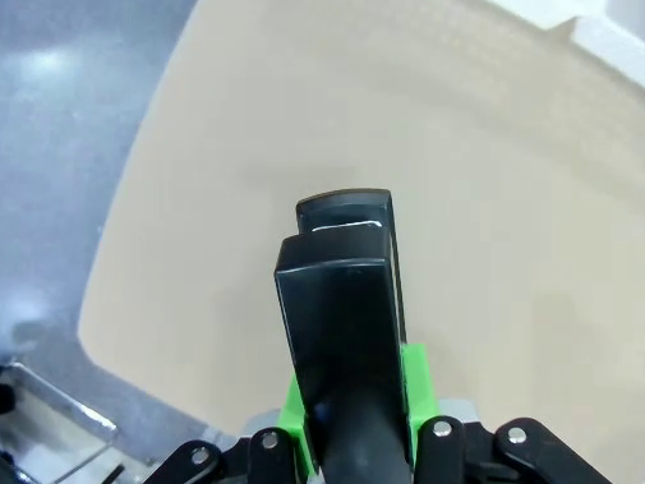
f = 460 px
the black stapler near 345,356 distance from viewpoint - 11.1 cm
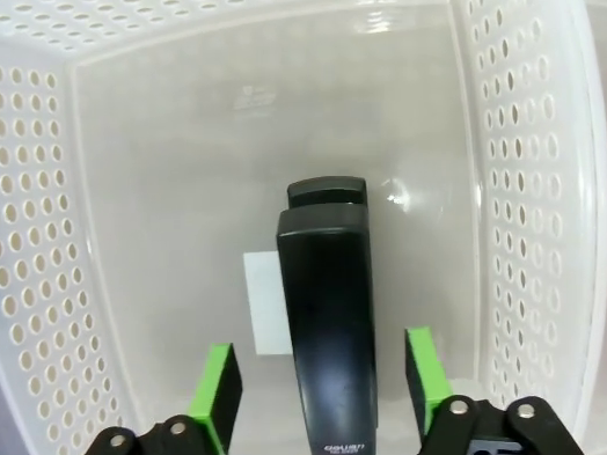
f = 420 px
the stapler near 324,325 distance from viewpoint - 13.4 cm
